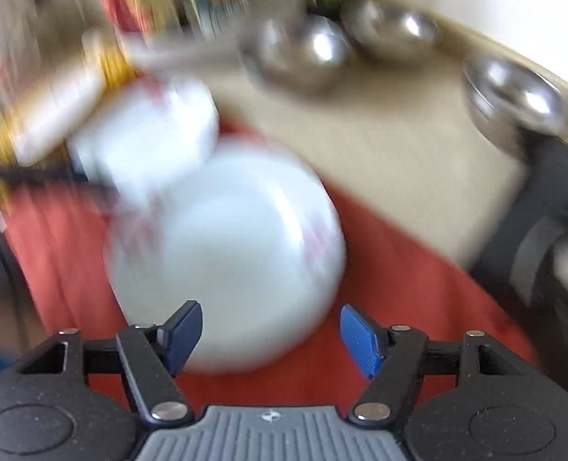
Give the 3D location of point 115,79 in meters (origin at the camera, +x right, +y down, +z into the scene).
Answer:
(-0.227, -0.205, 0.396)

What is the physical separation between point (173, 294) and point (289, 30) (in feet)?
1.03

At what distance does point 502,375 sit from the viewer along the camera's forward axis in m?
0.07

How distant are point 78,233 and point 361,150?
0.914 ft

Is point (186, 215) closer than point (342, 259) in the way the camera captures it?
No

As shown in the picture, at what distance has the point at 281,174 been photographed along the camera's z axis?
27.1 cm

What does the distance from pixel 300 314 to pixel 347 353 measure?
0.130 feet

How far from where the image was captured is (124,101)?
374 millimetres

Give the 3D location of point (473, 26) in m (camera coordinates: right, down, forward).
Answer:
(0.247, -0.262, 0.338)

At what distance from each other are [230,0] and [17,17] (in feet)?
1.66

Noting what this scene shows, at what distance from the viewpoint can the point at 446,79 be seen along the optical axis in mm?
352

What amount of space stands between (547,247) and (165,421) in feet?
0.93

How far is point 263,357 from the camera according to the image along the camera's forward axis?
215 mm

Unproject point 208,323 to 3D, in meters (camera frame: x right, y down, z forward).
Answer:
(-0.052, 0.064, 0.227)

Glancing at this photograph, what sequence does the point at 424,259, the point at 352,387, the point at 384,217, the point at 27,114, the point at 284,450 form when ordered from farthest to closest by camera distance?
the point at 27,114 → the point at 384,217 → the point at 424,259 → the point at 352,387 → the point at 284,450

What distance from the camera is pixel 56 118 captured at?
1.250ft

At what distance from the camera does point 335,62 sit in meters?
0.31

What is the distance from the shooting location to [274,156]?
28.1 cm

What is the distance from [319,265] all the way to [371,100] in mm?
208

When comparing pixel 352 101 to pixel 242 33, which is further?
pixel 242 33

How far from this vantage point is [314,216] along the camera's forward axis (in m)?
0.25

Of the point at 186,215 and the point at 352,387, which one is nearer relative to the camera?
the point at 352,387

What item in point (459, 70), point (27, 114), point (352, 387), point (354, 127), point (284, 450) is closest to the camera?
point (284, 450)
